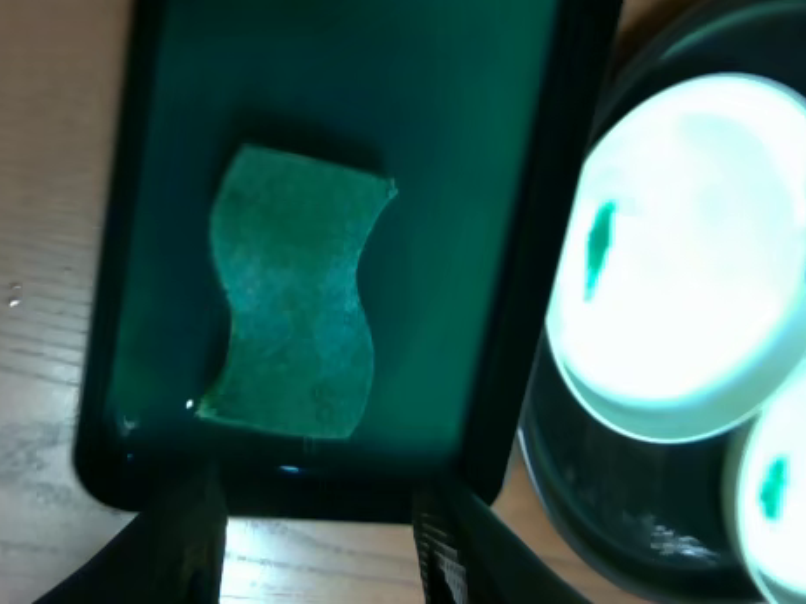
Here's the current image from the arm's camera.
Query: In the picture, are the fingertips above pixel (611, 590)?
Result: yes
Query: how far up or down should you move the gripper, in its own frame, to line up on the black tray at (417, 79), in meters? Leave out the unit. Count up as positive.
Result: +0.045
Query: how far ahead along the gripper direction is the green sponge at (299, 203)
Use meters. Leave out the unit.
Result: 0.148
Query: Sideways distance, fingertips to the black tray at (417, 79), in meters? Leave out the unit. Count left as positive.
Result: -0.044
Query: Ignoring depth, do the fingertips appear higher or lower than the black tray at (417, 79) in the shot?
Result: lower
